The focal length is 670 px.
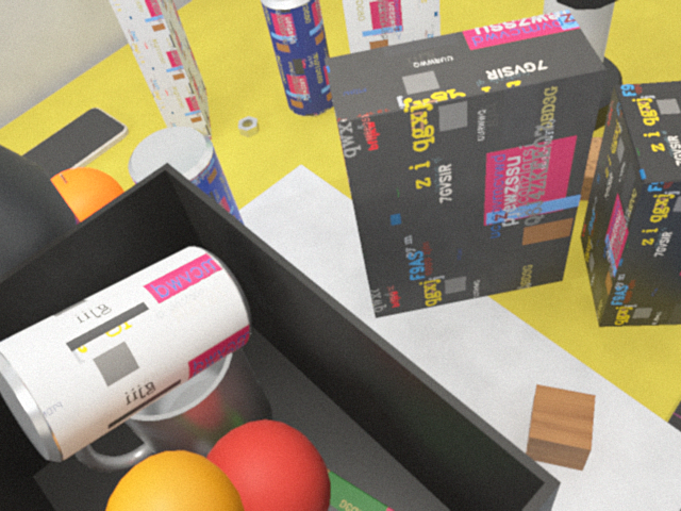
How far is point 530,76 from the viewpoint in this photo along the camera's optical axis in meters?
0.38

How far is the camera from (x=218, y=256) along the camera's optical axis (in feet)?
1.55

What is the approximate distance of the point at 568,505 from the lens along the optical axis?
431 millimetres

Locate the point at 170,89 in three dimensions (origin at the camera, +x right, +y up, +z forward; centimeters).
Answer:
(-16.3, 15.9, 64.7)

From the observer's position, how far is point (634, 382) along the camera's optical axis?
475 mm

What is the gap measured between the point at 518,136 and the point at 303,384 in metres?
0.24

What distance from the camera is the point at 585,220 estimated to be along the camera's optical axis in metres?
0.53

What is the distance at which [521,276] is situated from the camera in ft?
1.71

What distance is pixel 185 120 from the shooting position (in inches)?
26.69

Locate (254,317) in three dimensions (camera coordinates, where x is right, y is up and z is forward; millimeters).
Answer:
(-66, -48, 516)

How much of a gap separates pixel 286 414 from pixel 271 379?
3.3 cm

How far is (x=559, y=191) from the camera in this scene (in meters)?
0.45

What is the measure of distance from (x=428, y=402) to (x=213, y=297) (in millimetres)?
127

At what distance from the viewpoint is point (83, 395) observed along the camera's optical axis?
1.047 feet

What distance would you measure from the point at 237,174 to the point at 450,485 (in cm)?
38.5

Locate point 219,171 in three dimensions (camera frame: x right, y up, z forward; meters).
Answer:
(-0.095, 0.065, 0.526)

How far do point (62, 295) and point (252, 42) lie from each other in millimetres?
474
